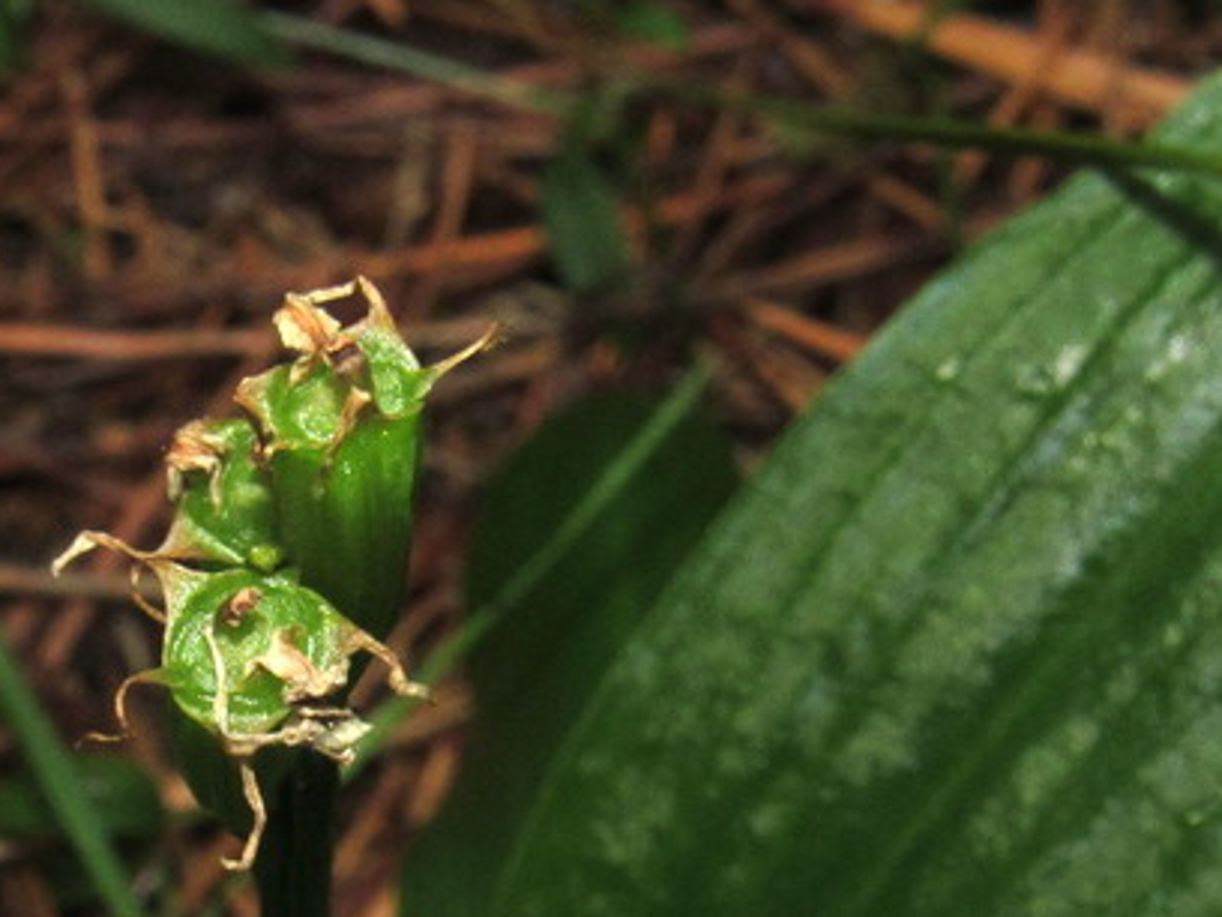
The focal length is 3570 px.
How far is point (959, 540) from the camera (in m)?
0.244
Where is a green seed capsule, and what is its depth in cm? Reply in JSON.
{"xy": [292, 540], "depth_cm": 18.5}
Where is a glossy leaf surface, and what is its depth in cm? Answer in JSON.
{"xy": [1055, 681], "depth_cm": 24.1}
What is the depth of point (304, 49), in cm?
35.2
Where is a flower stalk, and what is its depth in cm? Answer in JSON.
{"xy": [289, 747], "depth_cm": 19.4}
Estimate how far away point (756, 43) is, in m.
0.349
